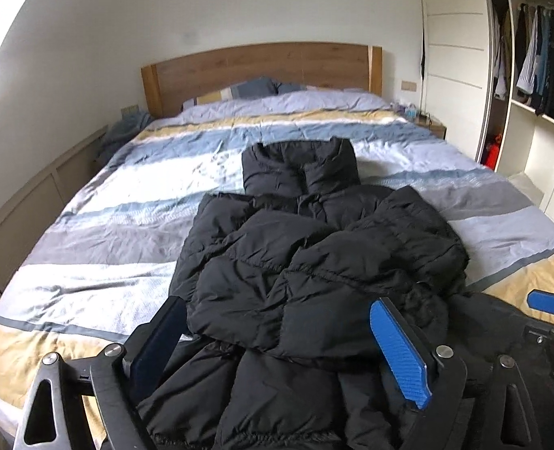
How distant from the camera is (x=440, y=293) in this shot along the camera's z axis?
28.1cm

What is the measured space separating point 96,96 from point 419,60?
273.8cm

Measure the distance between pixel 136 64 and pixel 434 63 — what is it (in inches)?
95.50

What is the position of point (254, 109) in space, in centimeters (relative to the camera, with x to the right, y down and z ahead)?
(-13.8, -72.2, 143.5)

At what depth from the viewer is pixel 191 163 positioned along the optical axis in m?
0.848

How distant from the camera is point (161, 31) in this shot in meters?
1.296

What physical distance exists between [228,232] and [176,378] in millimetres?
218

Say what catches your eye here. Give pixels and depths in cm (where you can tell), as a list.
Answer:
- bed [103, 238]: 51.9 cm
- wooden headboard [257, 72]: 158.1 cm
- black puffer jacket [314, 262]: 28.3 cm
- open wardrobe [532, 60]

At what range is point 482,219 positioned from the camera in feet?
1.579

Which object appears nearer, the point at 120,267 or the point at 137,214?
the point at 120,267

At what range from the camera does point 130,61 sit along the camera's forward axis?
4.522ft

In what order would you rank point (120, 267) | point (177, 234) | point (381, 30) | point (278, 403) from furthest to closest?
point (381, 30) → point (177, 234) → point (120, 267) → point (278, 403)

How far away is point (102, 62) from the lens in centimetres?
131.1

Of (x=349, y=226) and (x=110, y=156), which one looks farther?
(x=110, y=156)

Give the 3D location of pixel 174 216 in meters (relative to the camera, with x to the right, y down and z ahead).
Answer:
(-0.254, -0.021, 0.582)

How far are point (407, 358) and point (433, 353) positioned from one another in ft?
0.034

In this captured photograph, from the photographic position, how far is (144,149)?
1.086 m

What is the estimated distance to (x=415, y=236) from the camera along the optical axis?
0.333 m
